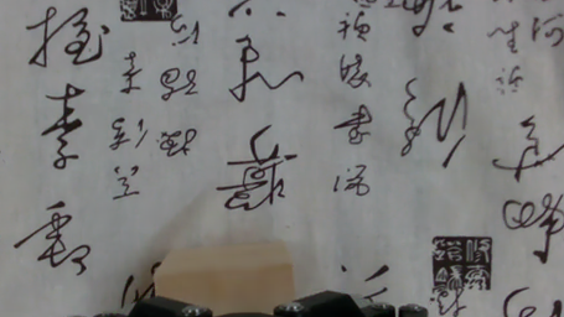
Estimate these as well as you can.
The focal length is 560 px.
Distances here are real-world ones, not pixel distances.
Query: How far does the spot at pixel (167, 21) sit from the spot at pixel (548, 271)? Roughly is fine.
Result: around 24 centimeters
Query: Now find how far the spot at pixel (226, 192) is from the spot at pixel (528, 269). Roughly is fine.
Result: around 16 centimeters
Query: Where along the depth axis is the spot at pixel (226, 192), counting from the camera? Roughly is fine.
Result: around 29 centimeters
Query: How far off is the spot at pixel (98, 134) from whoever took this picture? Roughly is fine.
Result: around 29 centimeters
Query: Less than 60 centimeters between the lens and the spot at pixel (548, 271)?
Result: yep
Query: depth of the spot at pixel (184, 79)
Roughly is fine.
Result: around 29 centimeters
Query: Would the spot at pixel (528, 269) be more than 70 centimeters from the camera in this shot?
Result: nope
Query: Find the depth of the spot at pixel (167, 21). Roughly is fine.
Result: around 29 centimeters
